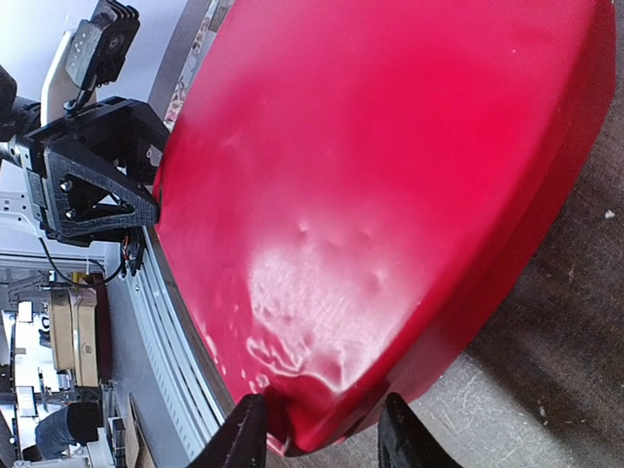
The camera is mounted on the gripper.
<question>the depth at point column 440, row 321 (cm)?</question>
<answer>approximately 6.7 centimetres</answer>
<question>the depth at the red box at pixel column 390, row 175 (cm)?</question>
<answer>approximately 6.9 centimetres</answer>
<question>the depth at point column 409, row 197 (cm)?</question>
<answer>approximately 6.6 centimetres</answer>
